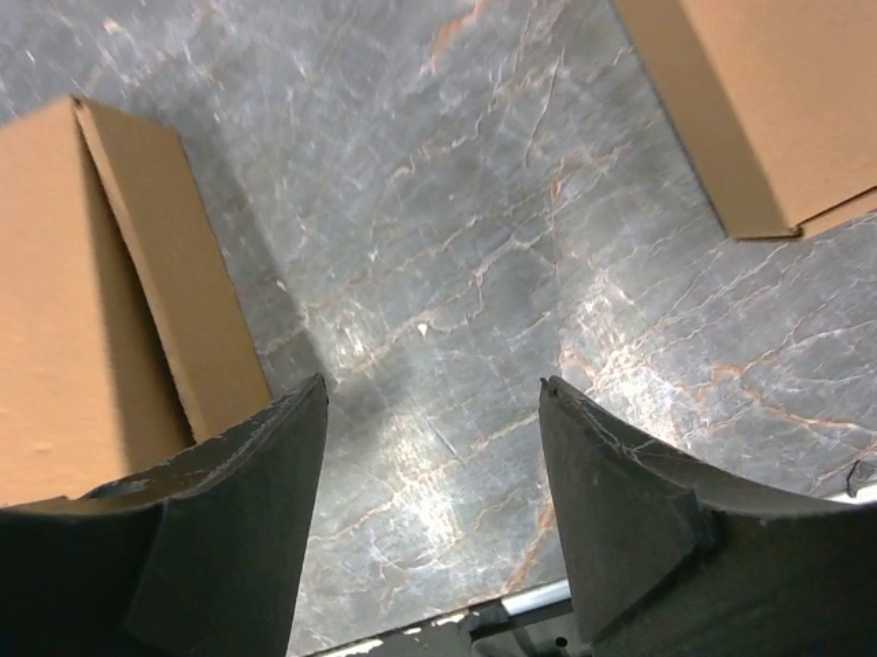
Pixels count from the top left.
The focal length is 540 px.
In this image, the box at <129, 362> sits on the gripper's left.
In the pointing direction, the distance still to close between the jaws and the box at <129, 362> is forty-three millimetres.
